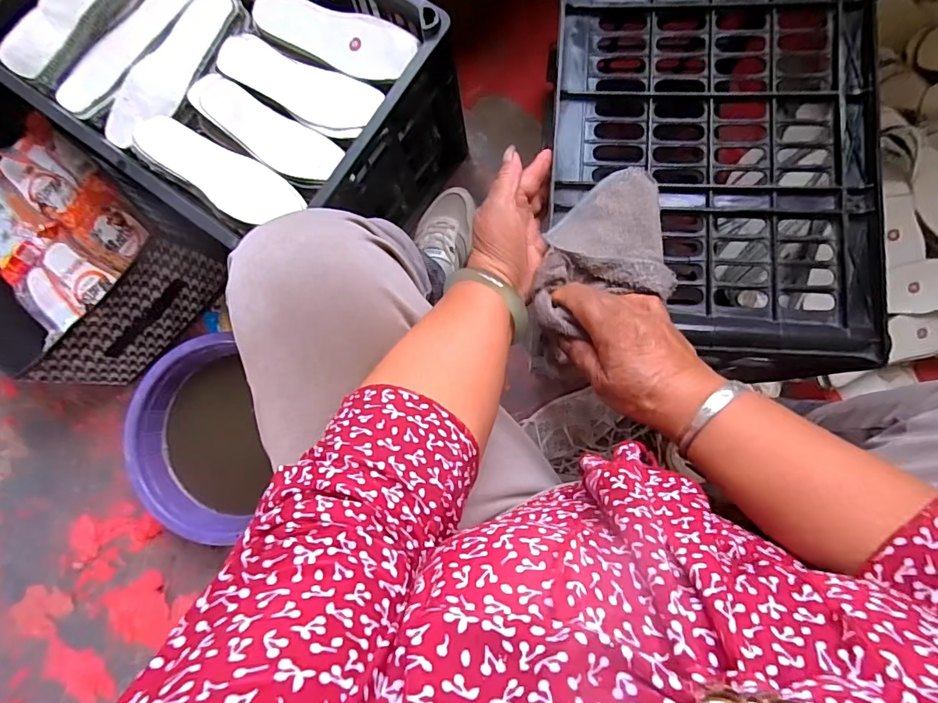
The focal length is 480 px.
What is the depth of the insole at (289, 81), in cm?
56.9
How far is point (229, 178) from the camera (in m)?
0.543
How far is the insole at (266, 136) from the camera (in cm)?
56.3
